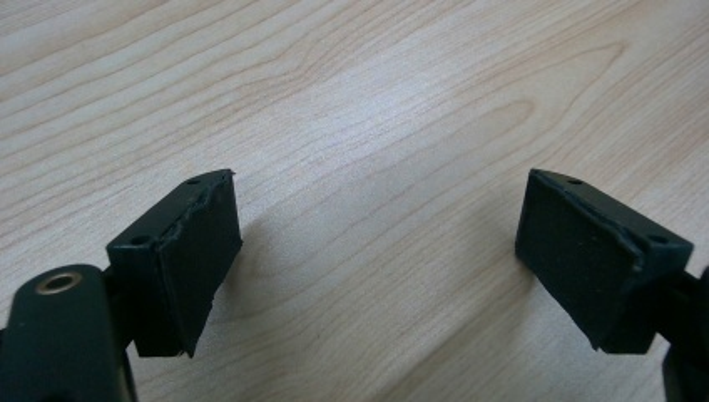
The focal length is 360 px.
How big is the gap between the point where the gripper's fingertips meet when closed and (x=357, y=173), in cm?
1.4

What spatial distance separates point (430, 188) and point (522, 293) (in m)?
0.039

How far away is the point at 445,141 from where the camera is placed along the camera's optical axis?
117 mm

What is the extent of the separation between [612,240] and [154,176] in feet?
0.385

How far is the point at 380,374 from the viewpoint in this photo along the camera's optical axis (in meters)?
0.090

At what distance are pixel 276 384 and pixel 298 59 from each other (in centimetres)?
10.5

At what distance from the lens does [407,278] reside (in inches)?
3.91

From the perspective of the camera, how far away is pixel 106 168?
112 millimetres

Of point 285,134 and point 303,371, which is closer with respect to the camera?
point 303,371

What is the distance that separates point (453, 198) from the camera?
0.358 ft

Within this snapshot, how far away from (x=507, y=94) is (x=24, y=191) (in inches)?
6.18

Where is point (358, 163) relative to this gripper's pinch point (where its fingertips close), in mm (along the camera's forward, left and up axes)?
(2, 9, 14)

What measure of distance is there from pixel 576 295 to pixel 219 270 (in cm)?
7.5

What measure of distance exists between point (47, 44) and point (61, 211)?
7.1 cm

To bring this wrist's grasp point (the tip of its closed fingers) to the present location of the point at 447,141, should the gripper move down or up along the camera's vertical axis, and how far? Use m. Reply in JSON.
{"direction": "up", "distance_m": 0.021}

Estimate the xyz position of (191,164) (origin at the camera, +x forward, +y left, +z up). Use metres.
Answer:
(0.113, 0.051, 0.011)

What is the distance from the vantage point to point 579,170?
4.47 inches

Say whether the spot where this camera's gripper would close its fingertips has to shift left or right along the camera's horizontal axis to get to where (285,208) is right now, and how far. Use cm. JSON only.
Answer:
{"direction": "left", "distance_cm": 3.0}

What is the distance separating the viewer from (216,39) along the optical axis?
134 mm

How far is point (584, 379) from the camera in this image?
90mm

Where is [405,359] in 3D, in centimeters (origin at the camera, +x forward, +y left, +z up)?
(9.1, -1.3, -4.0)

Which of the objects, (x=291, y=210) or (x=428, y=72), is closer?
(x=291, y=210)

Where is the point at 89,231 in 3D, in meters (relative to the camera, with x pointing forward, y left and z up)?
(0.104, 0.076, -0.009)

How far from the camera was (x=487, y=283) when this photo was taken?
99 mm

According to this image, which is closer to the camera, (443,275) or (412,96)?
(443,275)
